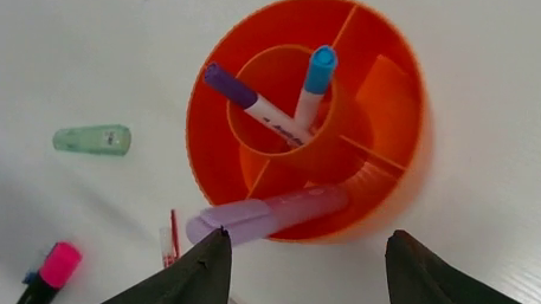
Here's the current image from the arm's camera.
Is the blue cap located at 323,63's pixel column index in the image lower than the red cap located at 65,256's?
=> no
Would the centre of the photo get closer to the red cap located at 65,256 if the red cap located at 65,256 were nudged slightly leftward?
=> no
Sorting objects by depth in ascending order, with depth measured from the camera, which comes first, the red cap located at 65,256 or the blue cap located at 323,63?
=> the blue cap
